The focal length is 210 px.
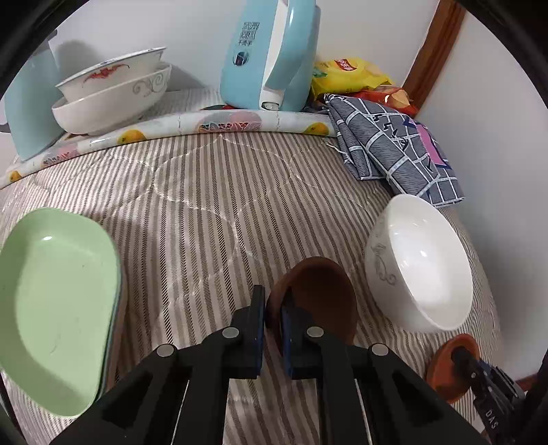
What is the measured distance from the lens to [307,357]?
0.219 ft

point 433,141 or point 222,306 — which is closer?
point 222,306

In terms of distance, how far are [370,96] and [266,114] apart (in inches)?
8.98

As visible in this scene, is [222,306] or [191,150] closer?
[222,306]

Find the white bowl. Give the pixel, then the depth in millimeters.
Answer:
(421, 263), 171 millimeters

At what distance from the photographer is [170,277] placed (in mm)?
140

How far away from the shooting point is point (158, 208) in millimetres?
167

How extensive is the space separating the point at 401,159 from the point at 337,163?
87 mm

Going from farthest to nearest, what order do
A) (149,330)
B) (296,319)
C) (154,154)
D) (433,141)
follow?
(433,141) > (154,154) > (149,330) > (296,319)

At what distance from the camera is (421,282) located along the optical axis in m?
0.168

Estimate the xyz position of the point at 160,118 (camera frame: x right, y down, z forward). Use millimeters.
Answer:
(-136, -148, 203)

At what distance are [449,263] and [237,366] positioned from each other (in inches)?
8.31

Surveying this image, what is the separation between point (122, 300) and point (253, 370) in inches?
3.52

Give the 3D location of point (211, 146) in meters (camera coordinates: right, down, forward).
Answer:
(-0.068, -0.106, 0.222)

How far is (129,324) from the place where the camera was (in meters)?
0.115

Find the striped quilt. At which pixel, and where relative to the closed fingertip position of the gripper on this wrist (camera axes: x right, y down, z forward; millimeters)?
(205, 191), offset (-60, -78, 56)

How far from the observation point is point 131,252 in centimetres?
14.1

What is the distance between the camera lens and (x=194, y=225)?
0.545ft

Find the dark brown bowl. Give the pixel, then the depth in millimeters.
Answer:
(322, 294), 127 millimeters

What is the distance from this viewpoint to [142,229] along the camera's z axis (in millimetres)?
154
